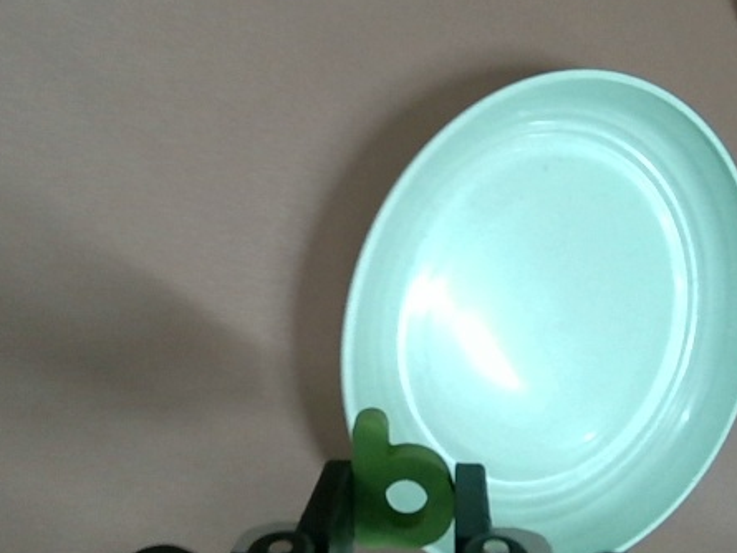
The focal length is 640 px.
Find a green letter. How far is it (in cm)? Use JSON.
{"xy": [401, 480], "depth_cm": 16.0}
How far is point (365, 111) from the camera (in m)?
0.223
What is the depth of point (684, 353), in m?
0.301
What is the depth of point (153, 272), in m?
0.200
